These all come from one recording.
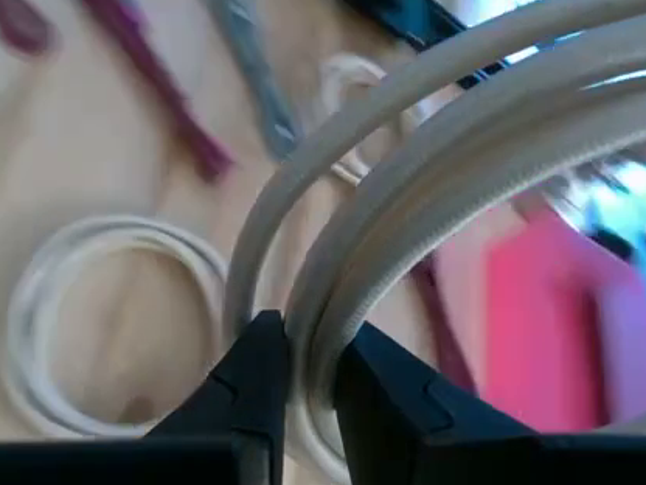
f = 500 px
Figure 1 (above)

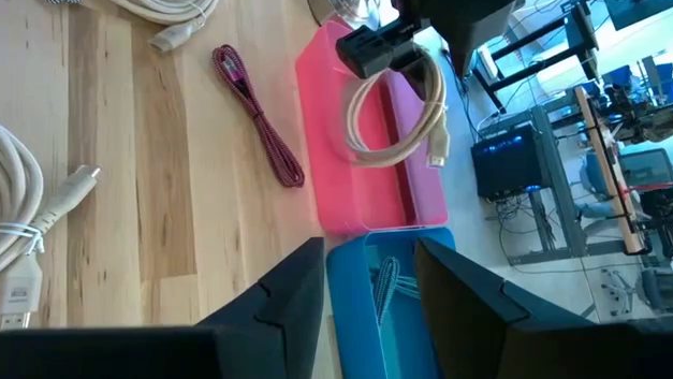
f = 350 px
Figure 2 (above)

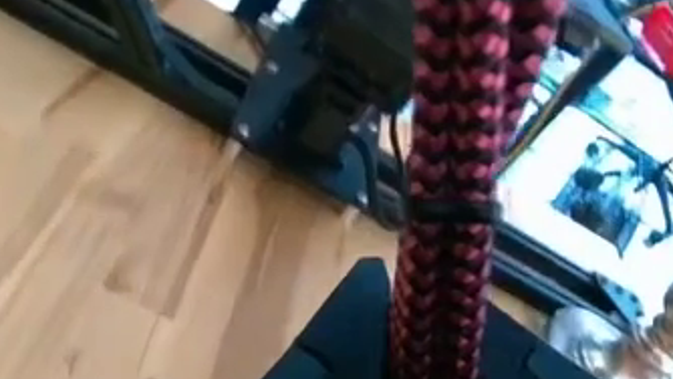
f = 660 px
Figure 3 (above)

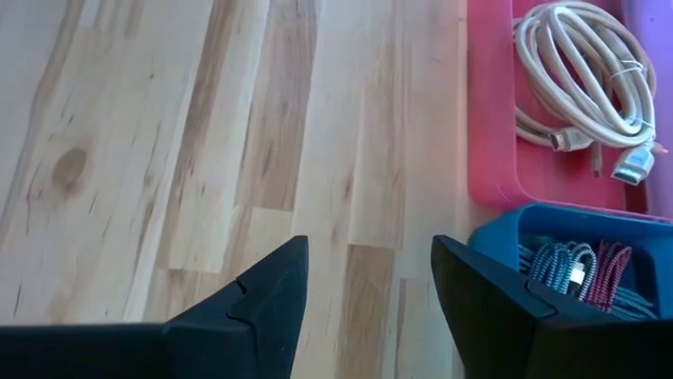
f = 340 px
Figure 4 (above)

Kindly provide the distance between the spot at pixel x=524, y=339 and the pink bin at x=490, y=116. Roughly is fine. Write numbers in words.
ten inches

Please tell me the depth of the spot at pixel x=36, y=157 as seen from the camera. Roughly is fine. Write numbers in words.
nine inches

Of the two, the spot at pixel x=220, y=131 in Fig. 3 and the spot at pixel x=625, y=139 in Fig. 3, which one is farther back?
the spot at pixel x=625, y=139 in Fig. 3

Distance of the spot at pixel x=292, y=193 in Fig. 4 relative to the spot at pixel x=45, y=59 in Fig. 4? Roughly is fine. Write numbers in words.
eight inches

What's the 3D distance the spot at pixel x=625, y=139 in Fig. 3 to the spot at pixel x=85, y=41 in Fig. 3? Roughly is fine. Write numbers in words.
one hundred twenty-one inches

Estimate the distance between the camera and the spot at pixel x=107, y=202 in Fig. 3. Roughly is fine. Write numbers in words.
sixteen inches

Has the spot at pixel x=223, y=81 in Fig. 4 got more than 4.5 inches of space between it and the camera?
yes

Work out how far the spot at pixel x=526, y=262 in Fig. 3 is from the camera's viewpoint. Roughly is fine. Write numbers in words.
twenty-four inches

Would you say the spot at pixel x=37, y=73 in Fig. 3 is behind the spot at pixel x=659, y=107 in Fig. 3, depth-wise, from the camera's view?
no

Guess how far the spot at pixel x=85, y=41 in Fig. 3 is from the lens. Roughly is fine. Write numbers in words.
nineteen inches

